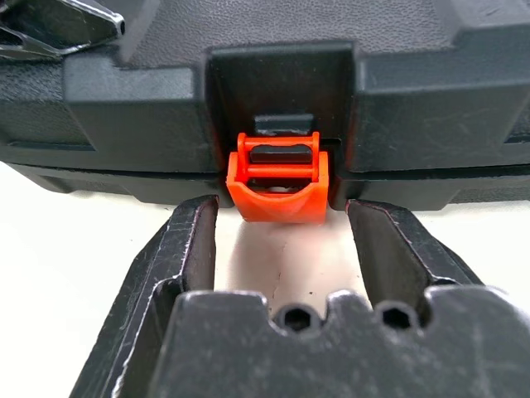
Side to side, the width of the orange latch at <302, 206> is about 2.7 centimeters.
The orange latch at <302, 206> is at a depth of 9.8 centimeters.
